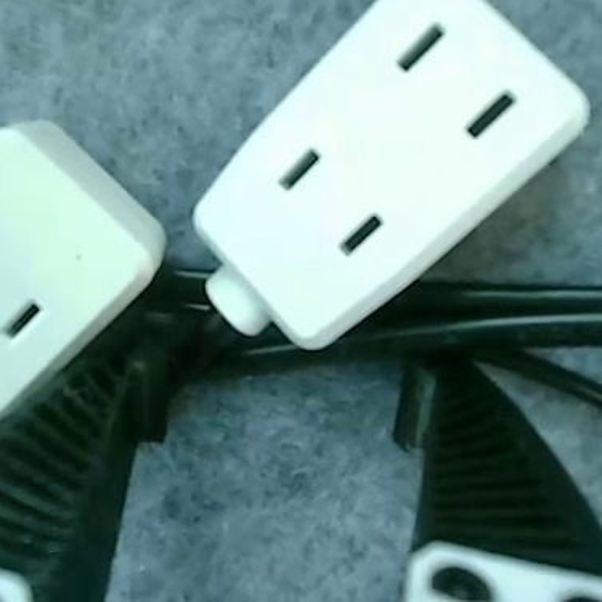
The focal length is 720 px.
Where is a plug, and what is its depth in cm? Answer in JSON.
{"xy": [434, 111], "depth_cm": 11.1}
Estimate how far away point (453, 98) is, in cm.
11.0
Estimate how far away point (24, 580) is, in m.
0.078
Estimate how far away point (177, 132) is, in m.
0.157
